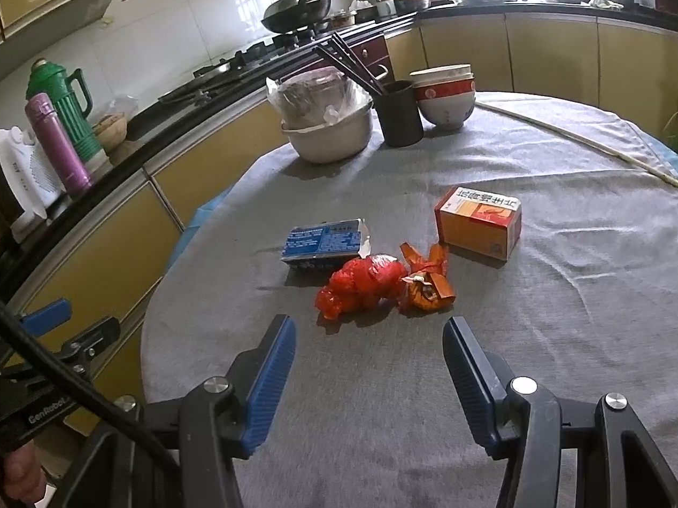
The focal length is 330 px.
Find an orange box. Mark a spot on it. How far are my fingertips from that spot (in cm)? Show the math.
Where the fingertips would meet: at (368, 325), depth ~ 12.9 cm
Orange box: at (478, 220), depth ~ 30.8 cm
Ahead = object depth - fingertip depth = 30.8 - 12.9 = 17.9 cm
Right of the fingertips ~ 10.9 cm
Down from the fingertips ~ -5.0 cm
Straight-line distance = sqrt(ahead**2 + right**2 + down**2) = sqrt(17.9**2 + 10.9**2 + (-5.0)**2) = 21.5 cm
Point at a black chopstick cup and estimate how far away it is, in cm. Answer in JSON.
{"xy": [402, 114], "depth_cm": 53.7}
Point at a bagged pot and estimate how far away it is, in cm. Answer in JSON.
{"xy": [314, 96], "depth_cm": 50.7}
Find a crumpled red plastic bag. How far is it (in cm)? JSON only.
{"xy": [361, 286], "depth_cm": 28.8}
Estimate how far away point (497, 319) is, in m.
0.271
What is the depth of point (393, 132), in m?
0.561
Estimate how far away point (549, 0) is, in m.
1.057
